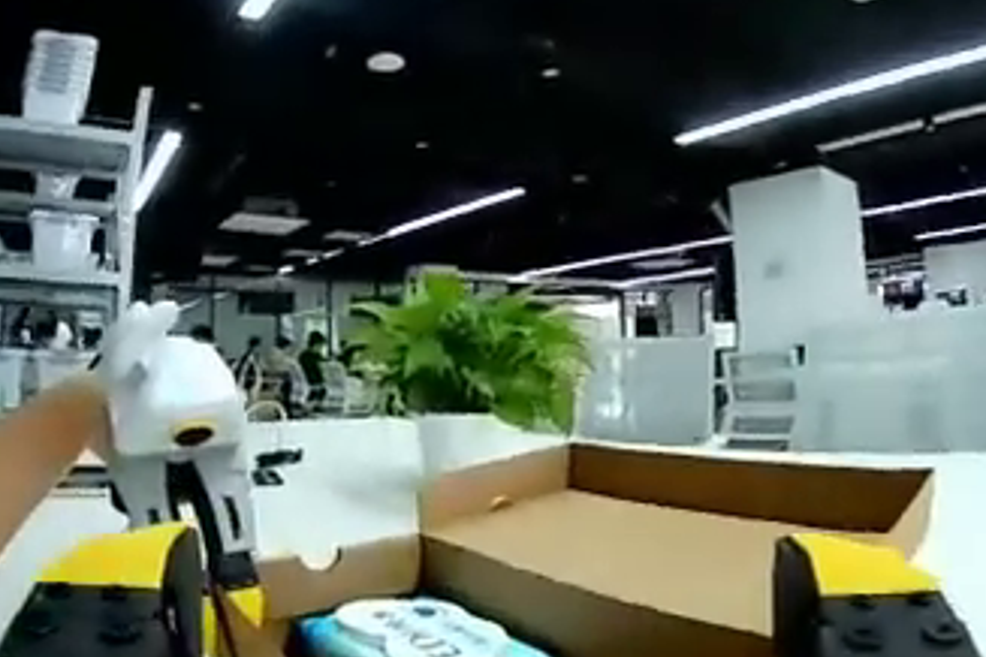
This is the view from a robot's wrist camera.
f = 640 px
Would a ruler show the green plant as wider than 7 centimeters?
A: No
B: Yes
B
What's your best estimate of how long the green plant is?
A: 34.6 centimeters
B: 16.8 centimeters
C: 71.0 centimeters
A
